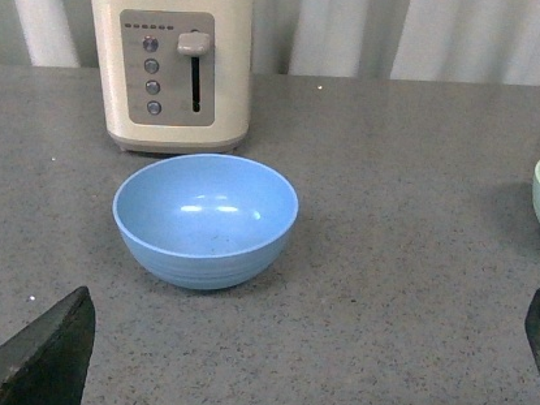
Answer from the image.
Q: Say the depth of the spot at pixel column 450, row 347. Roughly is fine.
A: 13 inches
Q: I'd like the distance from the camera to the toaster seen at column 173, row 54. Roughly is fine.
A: 18 inches
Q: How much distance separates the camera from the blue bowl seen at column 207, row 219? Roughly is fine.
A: 17 inches
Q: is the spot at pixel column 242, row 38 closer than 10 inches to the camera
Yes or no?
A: no
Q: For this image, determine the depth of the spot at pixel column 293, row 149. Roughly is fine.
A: 23 inches
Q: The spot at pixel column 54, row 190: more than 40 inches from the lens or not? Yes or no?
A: no
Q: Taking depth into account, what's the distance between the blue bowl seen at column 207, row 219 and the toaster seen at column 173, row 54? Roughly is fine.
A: 6 inches
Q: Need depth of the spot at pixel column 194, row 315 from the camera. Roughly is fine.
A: 14 inches
